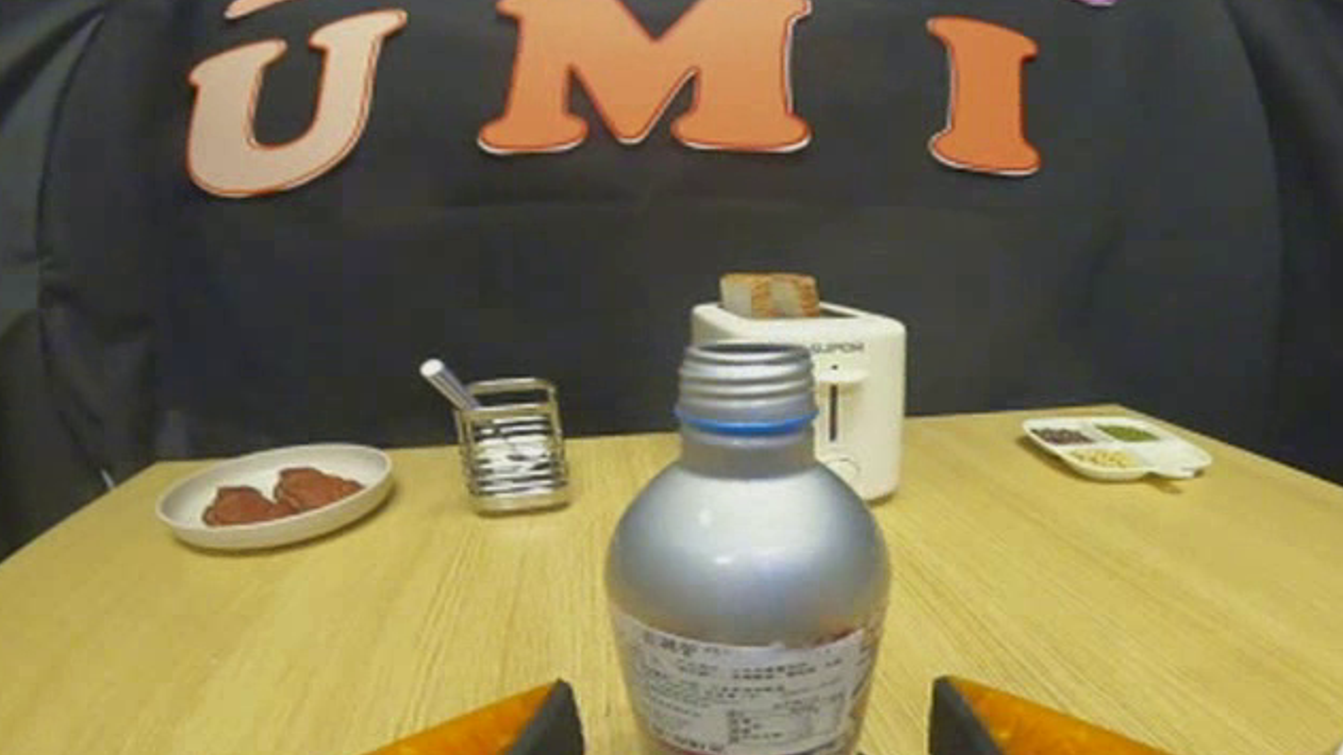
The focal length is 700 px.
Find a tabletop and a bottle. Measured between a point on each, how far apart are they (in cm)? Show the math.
Tabletop: at (209, 660), depth: about 25.2 cm
Bottle: at (750, 617), depth: about 13.4 cm
Difference in the image plane: about 26.4 cm
Depth difference = 25.2 - 13.4 = 11.8 cm
Straight-line distance = sqrt(difference in the image plane^2 + depth difference^2) = sqrt(26.4^2 + 11.8^2) = 28.9 cm
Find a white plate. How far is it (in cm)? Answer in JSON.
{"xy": [275, 492], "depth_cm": 44.7}
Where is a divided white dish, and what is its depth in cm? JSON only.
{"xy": [1118, 445], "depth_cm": 52.6}
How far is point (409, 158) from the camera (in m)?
0.546
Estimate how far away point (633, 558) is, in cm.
14.5
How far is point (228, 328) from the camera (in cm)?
58.5
